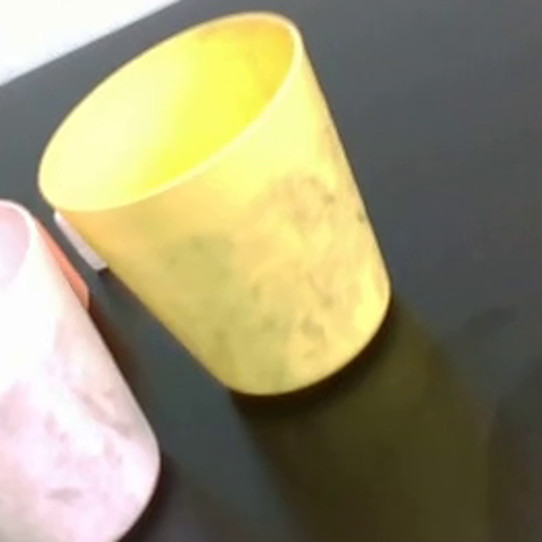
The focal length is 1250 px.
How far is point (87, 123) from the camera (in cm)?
34.7
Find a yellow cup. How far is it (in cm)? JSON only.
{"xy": [199, 168], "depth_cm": 28.0}
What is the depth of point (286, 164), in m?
0.290
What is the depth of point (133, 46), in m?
0.550
